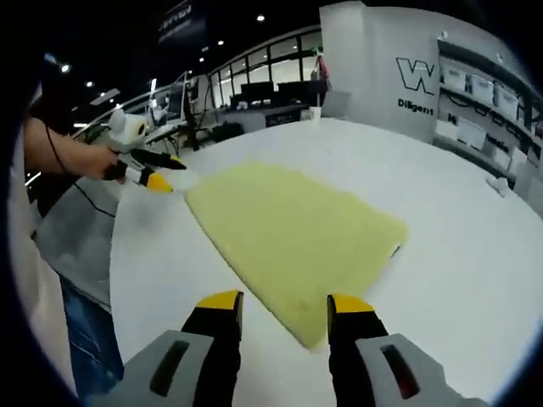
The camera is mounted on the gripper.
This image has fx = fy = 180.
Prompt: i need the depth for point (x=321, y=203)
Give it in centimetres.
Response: About 28.8 centimetres from the camera.

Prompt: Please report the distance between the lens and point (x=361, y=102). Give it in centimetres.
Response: Close to 195.3 centimetres.

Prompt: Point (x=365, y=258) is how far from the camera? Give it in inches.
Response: Roughly 7.6 inches from the viewpoint.

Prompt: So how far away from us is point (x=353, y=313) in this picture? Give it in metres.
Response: 0.081 metres, roughly.

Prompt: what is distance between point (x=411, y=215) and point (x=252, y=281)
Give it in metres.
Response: It comes to 0.269 metres.

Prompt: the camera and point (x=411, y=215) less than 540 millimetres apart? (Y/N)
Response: Y.

